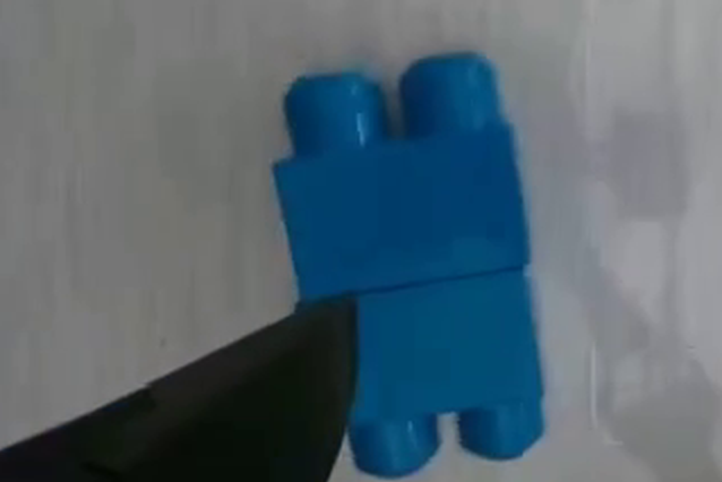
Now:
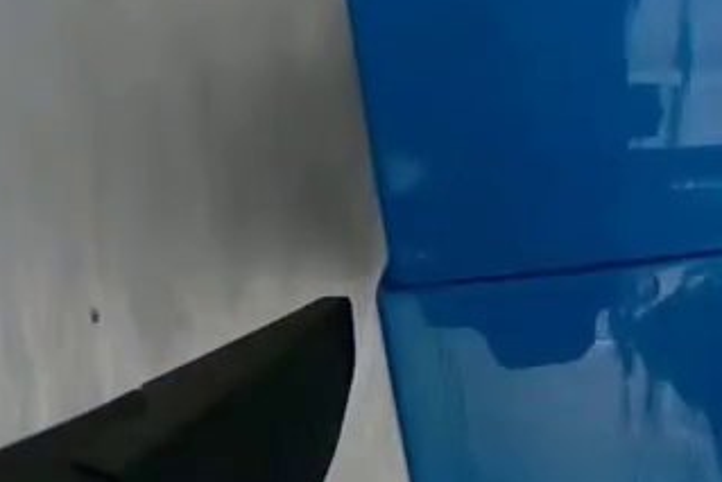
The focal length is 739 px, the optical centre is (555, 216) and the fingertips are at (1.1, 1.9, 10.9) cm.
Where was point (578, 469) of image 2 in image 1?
[412, 391]
